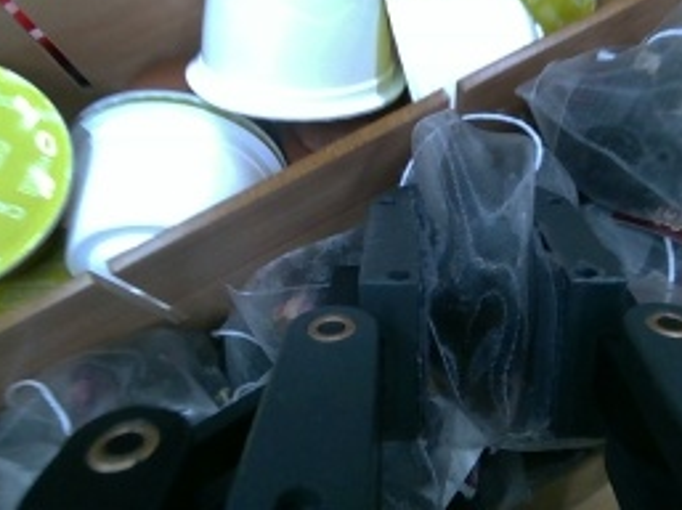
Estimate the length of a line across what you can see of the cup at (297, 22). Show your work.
Actual span ≈ 4.1 cm
Edge pixels: (203, 22), (386, 22)
Span in the image = 386 − 203 = 183 px
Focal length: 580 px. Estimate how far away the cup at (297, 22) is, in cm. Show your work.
Distance from the camera = focal length × actual span / span in the image = 580 × 4.1 / 183 = 13.0 cm
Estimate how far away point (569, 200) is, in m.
0.093
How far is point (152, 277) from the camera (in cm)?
10.3
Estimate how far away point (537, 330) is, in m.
0.086
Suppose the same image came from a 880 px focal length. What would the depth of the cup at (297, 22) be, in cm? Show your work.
Distance from the camera = focal length × actual span / span in the image = 880 × 4.1 / 183 = 19.7 cm
